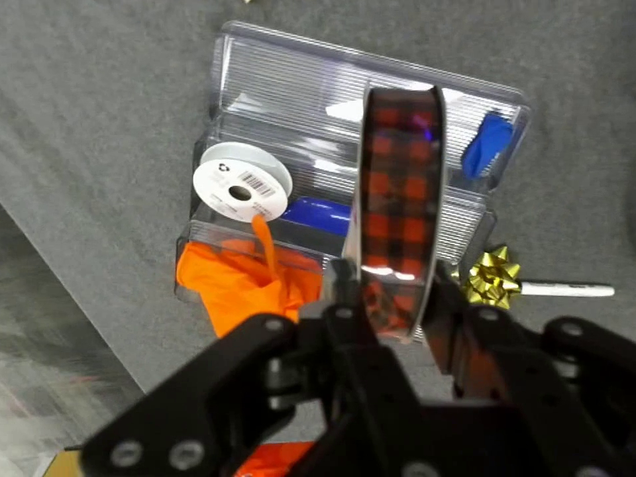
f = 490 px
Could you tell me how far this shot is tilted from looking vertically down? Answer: approximately 36 degrees
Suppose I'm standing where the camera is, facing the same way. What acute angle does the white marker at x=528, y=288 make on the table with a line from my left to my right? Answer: approximately 5 degrees
